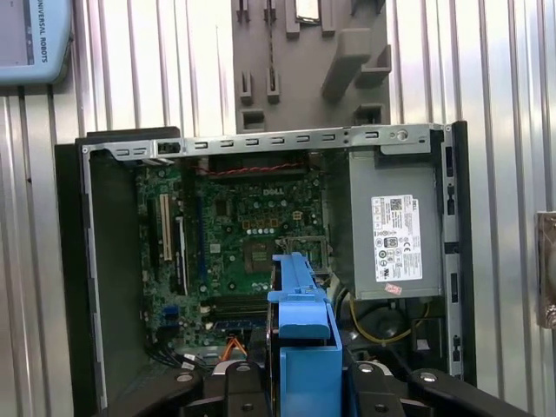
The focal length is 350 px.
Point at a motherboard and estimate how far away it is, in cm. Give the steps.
Position in the image: (213, 230)
Edges: (141, 258), (327, 249)
Size in pixels = sqrt((327 - 141)**2 + (258 - 249)**2) = 186 px
Actual size ~ 24.5 cm
Distance = focal length * actual size / size in pixels = 350 * 24.5 / 186 = 46.1 cm
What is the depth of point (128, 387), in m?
0.388
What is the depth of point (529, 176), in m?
0.468
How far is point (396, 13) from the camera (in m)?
0.465
